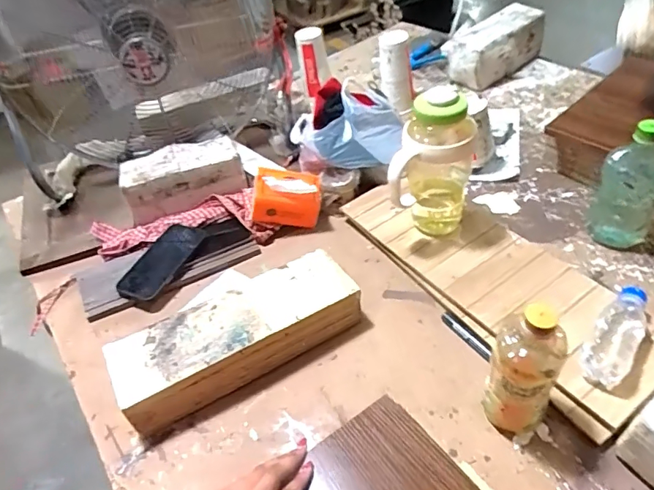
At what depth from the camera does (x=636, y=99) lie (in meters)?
0.875

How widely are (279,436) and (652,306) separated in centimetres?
56.4

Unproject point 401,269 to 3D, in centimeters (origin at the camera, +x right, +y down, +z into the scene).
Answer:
(12.0, 4.0, 75.6)

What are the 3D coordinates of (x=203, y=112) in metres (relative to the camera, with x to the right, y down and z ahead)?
(-0.315, -0.335, 1.184)

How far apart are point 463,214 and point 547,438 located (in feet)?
1.305

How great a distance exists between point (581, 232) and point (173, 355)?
0.679 metres

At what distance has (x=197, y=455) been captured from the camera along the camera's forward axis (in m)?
0.582

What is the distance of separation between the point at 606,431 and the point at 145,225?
799mm

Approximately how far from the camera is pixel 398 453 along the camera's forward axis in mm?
534

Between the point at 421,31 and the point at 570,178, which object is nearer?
the point at 570,178

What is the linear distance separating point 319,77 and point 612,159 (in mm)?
736

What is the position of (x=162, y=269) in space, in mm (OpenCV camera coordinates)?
(-290, 43, 824)

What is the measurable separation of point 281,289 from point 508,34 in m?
0.827

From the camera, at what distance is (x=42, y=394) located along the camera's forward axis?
6.258 feet

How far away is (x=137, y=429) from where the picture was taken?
58.7 cm

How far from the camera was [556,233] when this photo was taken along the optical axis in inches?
31.46

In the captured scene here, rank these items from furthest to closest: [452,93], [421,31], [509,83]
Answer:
[421,31], [509,83], [452,93]

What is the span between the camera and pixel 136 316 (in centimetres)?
76.7

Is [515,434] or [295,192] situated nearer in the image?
[515,434]

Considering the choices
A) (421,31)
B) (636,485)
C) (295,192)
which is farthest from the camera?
(421,31)

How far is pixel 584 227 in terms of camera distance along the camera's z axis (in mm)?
784

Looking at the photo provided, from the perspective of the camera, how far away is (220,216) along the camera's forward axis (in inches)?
35.74

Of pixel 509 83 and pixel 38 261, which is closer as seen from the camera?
pixel 38 261
